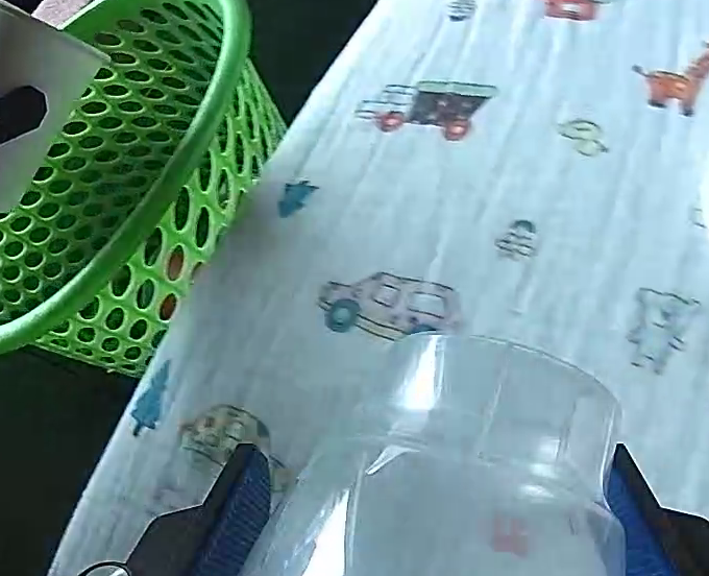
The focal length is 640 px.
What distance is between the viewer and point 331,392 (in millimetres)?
213

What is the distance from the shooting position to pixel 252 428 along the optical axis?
0.22 meters

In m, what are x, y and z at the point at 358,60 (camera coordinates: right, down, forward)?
(0.000, -0.104, 0.280)

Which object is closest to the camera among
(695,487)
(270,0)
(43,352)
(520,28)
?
(695,487)

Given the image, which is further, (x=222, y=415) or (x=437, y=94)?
(x=437, y=94)

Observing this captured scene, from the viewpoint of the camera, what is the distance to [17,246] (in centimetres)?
43.5

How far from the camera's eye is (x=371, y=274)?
0.742ft

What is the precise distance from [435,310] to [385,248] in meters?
0.03

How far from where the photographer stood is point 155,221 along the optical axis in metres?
0.27

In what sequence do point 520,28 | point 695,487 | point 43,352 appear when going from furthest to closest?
point 43,352, point 520,28, point 695,487

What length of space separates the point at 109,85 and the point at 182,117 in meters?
0.07

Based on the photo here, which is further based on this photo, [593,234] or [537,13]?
[537,13]

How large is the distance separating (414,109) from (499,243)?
7.6 cm

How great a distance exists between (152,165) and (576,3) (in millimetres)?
387

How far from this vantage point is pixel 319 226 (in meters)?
0.24

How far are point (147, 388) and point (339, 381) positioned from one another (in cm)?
8.7

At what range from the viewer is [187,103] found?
484 millimetres

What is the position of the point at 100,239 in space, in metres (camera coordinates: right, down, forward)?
(-0.214, -0.040, 0.509)

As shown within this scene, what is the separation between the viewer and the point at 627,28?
0.746 feet

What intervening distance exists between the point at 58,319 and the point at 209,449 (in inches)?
4.19

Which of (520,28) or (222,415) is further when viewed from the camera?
(520,28)

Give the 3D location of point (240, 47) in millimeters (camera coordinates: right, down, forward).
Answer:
(-59, -119, 301)

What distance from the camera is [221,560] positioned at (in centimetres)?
8.8
